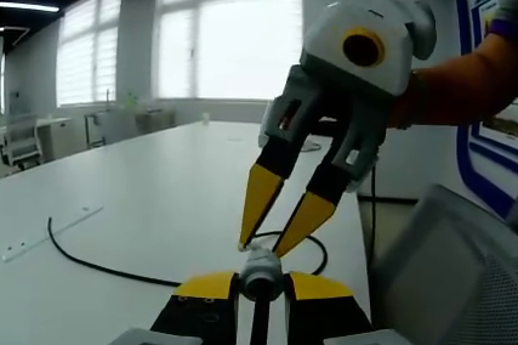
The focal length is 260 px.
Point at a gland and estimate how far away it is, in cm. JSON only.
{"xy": [259, 272], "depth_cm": 10.5}
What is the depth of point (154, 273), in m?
0.340
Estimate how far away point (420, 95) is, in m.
0.221
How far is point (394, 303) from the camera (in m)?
0.275
